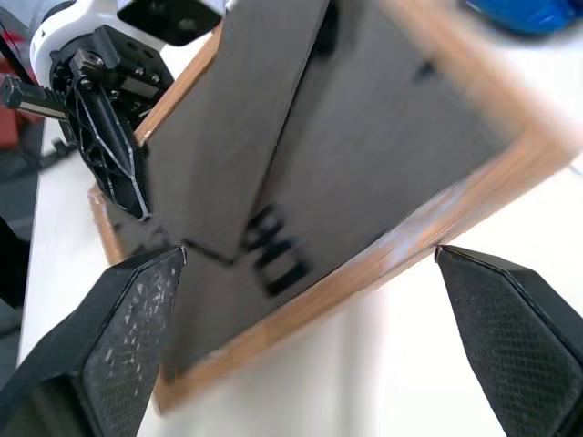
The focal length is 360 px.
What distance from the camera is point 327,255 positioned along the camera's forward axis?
0.114m

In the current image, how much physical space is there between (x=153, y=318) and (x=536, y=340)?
2.96 inches

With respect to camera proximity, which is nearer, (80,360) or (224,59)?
(80,360)

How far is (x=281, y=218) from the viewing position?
0.124 metres

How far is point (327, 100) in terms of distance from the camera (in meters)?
0.117

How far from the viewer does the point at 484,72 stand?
3.70 inches

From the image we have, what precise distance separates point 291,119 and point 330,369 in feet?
0.496

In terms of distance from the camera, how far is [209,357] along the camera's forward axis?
5.20 inches

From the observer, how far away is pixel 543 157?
8.5 centimetres

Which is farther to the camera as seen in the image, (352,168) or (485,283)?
(352,168)

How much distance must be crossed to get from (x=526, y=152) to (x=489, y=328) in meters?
0.043

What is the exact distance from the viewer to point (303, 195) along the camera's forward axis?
12.0 cm

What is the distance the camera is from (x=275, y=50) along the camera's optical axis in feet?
0.400

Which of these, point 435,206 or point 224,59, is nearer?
point 435,206

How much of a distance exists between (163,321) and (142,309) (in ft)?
0.043

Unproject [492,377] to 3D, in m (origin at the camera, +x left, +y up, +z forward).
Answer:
(-0.044, -0.034, 0.076)

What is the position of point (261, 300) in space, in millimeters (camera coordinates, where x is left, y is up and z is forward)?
(9, -29, 125)

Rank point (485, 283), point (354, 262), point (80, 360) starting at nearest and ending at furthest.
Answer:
1. point (80, 360)
2. point (485, 283)
3. point (354, 262)

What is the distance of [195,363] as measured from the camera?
13.5 centimetres

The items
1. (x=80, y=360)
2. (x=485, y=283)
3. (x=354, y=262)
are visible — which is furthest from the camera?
(x=354, y=262)

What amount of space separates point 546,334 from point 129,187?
0.151 m

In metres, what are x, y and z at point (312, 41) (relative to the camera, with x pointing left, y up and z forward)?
(-0.009, 0.058, 0.117)

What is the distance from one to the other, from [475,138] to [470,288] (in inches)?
1.51
